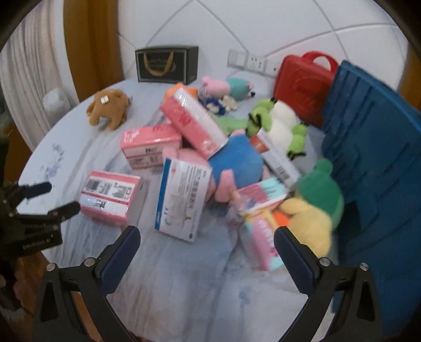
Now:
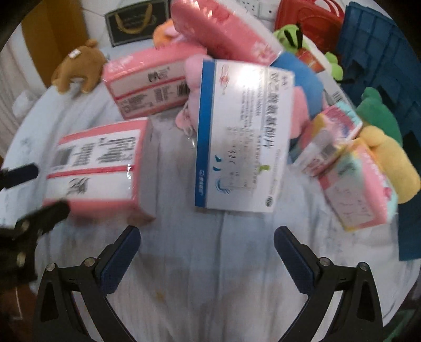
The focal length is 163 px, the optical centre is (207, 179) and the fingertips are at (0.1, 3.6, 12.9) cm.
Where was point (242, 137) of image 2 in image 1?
[178, 201]
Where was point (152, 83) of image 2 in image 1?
[147, 153]
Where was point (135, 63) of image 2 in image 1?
[139, 139]
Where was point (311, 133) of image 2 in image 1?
[230, 202]
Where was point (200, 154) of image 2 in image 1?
[159, 204]
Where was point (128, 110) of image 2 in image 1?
[133, 164]
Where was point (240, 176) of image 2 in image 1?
[176, 219]
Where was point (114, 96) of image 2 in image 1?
[125, 155]
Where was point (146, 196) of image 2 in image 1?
[132, 217]
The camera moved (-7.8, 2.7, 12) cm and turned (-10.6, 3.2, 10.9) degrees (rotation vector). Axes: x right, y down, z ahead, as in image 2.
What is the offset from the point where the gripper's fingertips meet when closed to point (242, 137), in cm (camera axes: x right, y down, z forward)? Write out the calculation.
Match in image 1: (178, 201)
Lens distortion: small
With the camera's turn undone = (178, 201) rotated by (10.6, -3.2, -10.9) degrees = (171, 177)
Disparity in x = 171 - 242 = -71 px
Pixels from centre = 171 - 207 = -36 px
Depth = (focal length * move right - pixels from centre * move ahead) / disparity = (163 * (-7.8) - (-36) * 12) / (-71) = (-1271.4 - (-432)) / (-71) = -839.4 / (-71) = 11.8 cm
Right of the camera = (x - centre x) * depth / focal length = (242 - 207) * 11.8 / 163 = 2.5 cm
Down from the camera = (y - centre y) * depth / focal length = (137 - 179) * 11.8 / 163 = -3.0 cm
From the fingertips = (right, down, depth) - fingertips = (2.5, -3.0, 11.8) - (0.1, 3.6, 12.9) = (2.4, -6.6, -1.1) cm
Would closing now pinch that exact spot? no
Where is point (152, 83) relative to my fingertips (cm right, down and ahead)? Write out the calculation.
Match in image 1: (147, 153)
Lens distortion: too large to triangulate
Depth by eye ≈ 14.5 cm
Right of the camera ≈ -5.9 cm
Down from the camera ≈ -10.3 cm
From the fingertips = (right, down, depth) - fingertips = (-5.9, -10.3, 14.5) - (0.1, 3.6, 12.9) = (-6.0, -13.9, 1.6) cm
Would closing now pinch that exact spot? no
